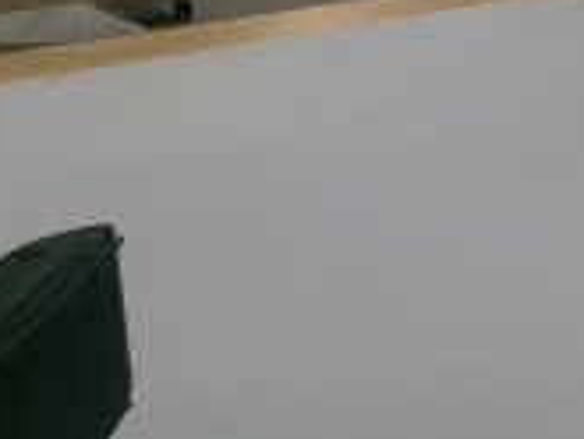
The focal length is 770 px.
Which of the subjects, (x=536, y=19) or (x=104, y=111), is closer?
(x=104, y=111)

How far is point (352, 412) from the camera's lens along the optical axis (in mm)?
202

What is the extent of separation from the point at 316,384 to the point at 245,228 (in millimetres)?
81

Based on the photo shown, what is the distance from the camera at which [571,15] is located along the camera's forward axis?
0.449 m

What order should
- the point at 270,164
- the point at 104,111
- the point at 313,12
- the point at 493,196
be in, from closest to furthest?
1. the point at 493,196
2. the point at 270,164
3. the point at 104,111
4. the point at 313,12

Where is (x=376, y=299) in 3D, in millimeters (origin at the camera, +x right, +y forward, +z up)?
(27, 239, -25)

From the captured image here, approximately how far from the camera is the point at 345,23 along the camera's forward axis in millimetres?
498

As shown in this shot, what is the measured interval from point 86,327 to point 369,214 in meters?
0.201

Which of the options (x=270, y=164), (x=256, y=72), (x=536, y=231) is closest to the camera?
(x=536, y=231)

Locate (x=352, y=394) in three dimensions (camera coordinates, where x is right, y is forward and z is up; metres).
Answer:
(0.017, 0.207, -0.047)

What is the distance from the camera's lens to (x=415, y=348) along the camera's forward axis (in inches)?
8.64

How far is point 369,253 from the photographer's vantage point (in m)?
0.259

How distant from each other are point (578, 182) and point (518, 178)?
2.4 cm

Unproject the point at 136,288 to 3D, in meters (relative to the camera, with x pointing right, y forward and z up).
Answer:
(-0.048, 0.251, -0.022)

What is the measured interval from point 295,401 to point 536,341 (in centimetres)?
7.3

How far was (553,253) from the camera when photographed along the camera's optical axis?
253mm

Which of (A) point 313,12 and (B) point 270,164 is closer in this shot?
(B) point 270,164

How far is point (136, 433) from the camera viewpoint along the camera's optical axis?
0.659 ft

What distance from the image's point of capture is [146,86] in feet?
1.247

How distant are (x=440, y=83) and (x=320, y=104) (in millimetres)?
64

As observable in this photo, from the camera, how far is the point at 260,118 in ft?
1.140

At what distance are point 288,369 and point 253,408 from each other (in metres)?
0.016

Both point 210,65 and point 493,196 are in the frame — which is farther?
point 210,65
